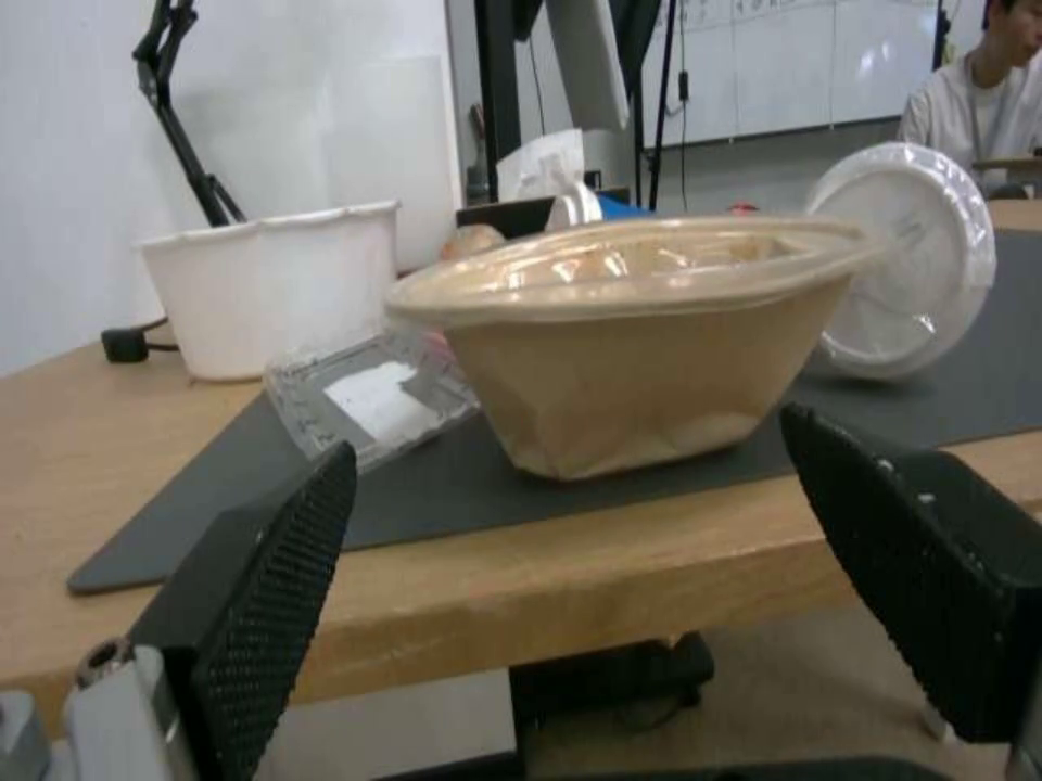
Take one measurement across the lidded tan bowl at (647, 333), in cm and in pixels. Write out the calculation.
True size ≈ 11.7 cm
Endpoints: (624, 220), (673, 460)
Apparent size = sqrt((673 - 624)^2 + (460 - 220)^2) = 245 px
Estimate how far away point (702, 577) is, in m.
0.164
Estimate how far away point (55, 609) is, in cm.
17.8
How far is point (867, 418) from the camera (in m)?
0.228
